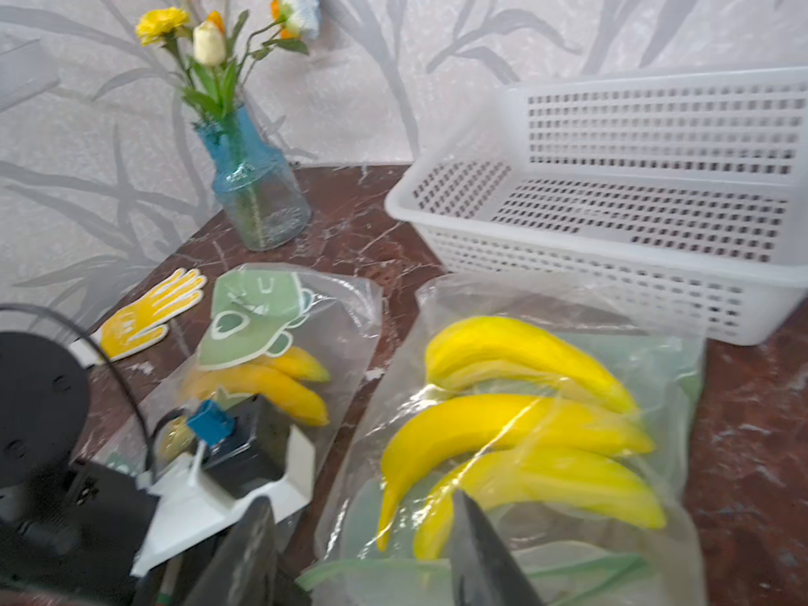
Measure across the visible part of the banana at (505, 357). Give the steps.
Real size ≈ 13.0 cm
Edge pixels: (427, 347), (608, 371)
Size in the image = √((608 - 427)² + (371 - 347)²) = 183 px
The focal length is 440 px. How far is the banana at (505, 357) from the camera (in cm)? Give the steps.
Distance = focal length × real size / size in the image = 440 × 13.0 / 183 = 31.3 cm
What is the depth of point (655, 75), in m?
0.452
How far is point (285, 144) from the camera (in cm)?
96.5
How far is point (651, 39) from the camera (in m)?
0.496
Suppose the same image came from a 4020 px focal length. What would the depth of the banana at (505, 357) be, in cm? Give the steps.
Distance = focal length × real size / size in the image = 4020 × 13.0 / 183 = 285.6 cm
